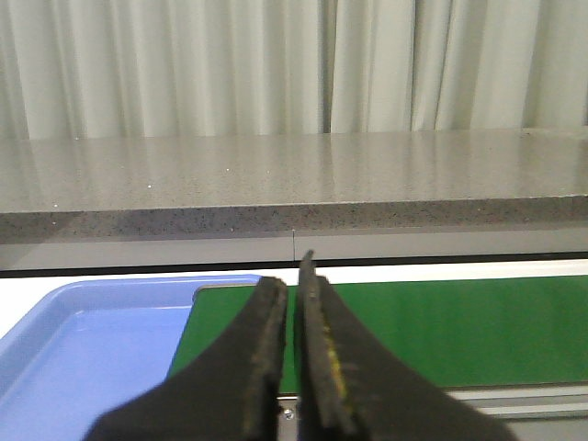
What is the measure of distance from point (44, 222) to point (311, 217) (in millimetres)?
358

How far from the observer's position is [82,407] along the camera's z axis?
38.2 cm

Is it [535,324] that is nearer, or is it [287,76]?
[535,324]

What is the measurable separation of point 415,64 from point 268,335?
1.17 m

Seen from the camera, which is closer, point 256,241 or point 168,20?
point 256,241

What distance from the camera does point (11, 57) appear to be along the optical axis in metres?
1.08

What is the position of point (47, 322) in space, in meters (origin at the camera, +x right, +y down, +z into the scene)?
(-0.263, 0.130, 0.484)

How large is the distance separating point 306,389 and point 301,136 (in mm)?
1099

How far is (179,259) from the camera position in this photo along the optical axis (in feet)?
2.07

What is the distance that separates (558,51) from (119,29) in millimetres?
1086

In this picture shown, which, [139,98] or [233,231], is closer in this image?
[233,231]

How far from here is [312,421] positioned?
78 mm

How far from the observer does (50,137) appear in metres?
1.15

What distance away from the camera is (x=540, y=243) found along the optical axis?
0.63 m

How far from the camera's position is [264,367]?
7.4cm

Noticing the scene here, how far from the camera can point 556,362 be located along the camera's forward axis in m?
0.32

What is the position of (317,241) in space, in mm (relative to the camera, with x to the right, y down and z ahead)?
(31, 57, 624)

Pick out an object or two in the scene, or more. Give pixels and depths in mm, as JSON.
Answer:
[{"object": "blue tray", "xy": [84, 349], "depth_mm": 460}]
